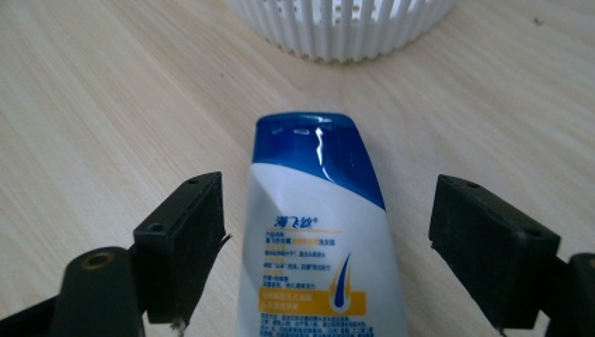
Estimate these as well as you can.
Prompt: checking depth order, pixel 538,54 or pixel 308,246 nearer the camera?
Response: Pixel 308,246

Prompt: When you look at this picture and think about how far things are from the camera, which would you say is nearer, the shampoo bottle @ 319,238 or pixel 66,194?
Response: The shampoo bottle @ 319,238

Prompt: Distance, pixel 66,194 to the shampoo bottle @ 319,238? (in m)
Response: 0.134m

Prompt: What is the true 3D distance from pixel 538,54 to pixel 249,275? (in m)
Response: 0.171m

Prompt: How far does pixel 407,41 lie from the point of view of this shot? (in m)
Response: 0.151m

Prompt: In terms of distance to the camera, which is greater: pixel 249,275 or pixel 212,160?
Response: Pixel 212,160

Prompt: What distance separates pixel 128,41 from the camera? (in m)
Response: 0.175m

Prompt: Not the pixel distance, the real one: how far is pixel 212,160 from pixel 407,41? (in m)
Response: 0.113m

